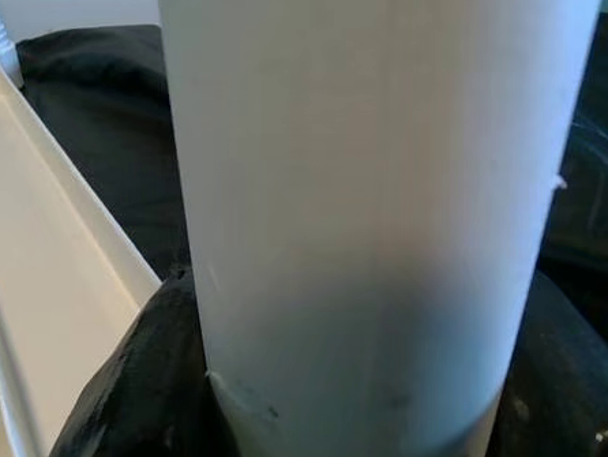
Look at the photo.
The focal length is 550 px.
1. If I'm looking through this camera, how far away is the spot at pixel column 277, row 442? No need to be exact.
The camera is 6 cm from the spot at pixel column 277, row 442.
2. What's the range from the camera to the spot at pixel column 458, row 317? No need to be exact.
I'd estimate 5 cm.
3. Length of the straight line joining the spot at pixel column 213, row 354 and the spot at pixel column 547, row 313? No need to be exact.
Around 4 cm.
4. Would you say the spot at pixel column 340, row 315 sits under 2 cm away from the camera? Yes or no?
no
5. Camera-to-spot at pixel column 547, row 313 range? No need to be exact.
I'd say 7 cm.
